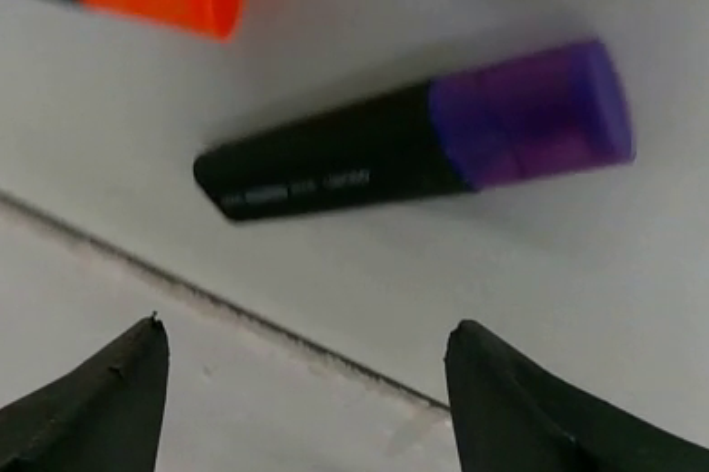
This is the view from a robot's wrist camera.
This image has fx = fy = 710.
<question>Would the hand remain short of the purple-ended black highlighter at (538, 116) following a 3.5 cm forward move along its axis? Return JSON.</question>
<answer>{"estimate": false}</answer>
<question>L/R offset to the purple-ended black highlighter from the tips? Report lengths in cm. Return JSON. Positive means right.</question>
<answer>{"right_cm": 4.3}</answer>
